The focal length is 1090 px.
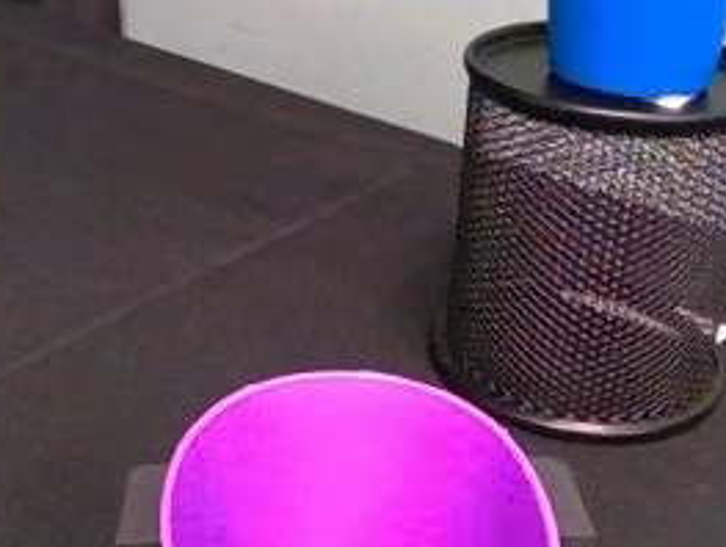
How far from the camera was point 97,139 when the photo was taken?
49.4 centimetres

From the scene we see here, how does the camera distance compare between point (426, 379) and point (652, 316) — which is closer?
point (652, 316)

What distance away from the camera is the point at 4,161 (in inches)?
18.30

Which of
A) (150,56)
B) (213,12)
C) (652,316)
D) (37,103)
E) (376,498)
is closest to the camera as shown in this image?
(376,498)

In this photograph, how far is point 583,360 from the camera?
1.013 feet

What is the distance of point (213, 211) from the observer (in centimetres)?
43.6

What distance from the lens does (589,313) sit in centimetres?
30.2

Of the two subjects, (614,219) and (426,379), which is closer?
(614,219)

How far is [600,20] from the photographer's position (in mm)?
282

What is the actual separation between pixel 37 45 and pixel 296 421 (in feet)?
1.660

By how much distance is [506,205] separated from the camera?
29.9 cm

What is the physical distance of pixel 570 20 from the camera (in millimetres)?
290

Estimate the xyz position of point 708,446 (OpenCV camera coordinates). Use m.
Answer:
(0.096, 0.047, 0.320)

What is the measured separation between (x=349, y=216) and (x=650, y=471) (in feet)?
0.565

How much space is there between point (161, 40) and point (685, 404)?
0.838 m

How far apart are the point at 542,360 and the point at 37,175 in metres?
0.245

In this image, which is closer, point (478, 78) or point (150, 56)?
point (478, 78)

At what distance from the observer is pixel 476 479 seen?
6.44 inches

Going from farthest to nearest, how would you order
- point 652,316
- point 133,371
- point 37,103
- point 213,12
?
point 213,12 > point 37,103 > point 133,371 > point 652,316

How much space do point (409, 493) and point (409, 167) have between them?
0.329 metres

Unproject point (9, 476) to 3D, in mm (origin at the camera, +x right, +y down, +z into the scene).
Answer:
(-92, 53, 283)

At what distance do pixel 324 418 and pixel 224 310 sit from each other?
20.5 centimetres

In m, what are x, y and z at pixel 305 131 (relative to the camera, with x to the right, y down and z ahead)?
(-0.028, -0.069, 0.520)
